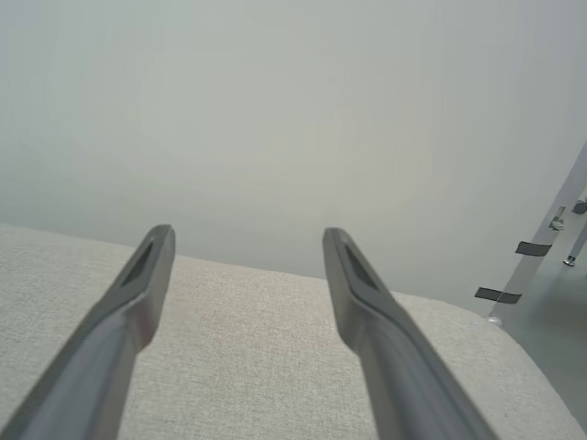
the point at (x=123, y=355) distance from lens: 7.0 cm
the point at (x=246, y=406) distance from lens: 28.9 cm
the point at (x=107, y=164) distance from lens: 60.1 cm
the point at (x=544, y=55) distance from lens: 48.2 cm
